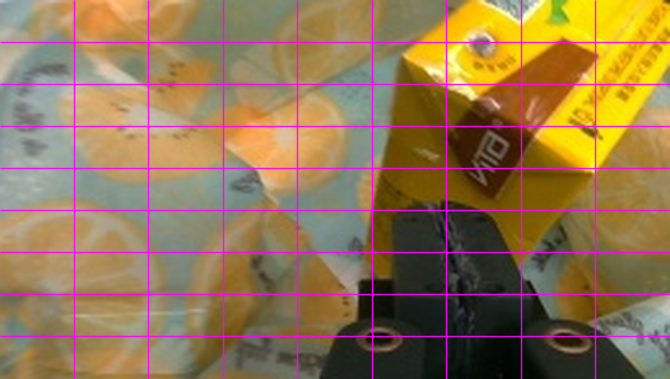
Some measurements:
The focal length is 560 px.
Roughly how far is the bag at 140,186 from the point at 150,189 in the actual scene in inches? 0.1 inches
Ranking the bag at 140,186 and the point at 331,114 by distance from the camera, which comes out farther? The point at 331,114
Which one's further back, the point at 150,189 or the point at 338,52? The point at 338,52
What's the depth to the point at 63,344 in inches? 5.0 inches
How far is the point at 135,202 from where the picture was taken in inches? 5.5 inches
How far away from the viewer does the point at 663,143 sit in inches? 6.5 inches
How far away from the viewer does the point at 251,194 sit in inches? 5.8 inches
